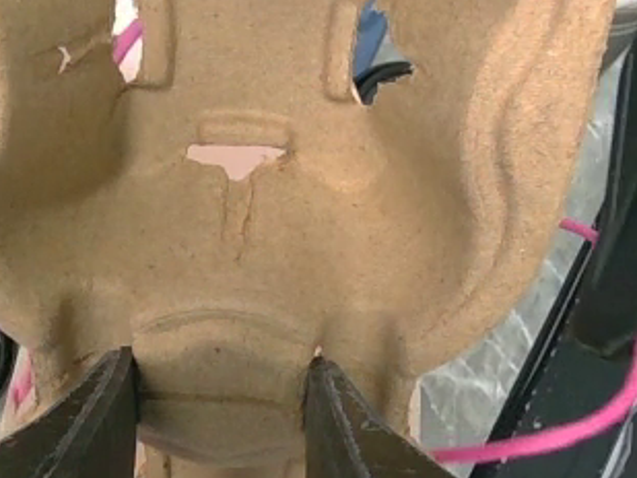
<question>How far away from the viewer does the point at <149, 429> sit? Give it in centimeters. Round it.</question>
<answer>The point at <149, 429> sits about 15 centimetres away.</answer>
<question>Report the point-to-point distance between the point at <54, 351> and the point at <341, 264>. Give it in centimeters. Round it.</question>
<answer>5 centimetres or so.</answer>
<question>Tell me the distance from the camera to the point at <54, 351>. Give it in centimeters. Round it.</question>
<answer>Close to 14 centimetres.</answer>
